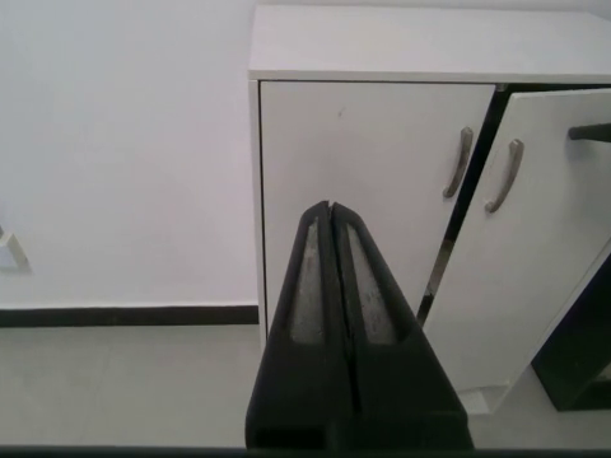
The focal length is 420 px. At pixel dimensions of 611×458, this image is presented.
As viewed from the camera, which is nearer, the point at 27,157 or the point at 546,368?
the point at 27,157

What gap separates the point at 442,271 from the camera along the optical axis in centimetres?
66.7

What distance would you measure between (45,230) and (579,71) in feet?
3.232

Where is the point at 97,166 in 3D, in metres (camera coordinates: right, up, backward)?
(-0.406, 0.123, -0.806)

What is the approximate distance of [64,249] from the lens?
93.7 cm

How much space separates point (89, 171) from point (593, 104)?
82.0 cm

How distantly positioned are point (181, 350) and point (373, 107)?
85.1 centimetres

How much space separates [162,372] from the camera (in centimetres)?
102.4

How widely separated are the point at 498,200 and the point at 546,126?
0.105m

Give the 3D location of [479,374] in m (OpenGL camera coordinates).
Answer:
(0.357, -0.301, -0.865)

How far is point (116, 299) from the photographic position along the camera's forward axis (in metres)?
1.049

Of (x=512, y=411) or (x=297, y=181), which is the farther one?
(x=512, y=411)

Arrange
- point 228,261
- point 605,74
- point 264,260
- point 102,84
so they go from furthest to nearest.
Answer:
point 228,261 > point 102,84 > point 264,260 > point 605,74

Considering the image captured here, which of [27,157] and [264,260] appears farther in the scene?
[27,157]

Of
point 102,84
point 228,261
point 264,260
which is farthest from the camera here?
point 228,261

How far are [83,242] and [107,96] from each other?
0.366 meters

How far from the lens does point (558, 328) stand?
96.9 centimetres

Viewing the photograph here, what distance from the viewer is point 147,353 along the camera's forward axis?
41.60 inches

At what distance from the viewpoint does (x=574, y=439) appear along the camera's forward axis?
987mm

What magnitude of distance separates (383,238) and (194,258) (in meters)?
0.543

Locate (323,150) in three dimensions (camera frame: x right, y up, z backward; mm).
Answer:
(21, 91, -488)

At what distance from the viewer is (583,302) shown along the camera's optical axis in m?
0.883

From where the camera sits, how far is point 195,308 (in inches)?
42.42
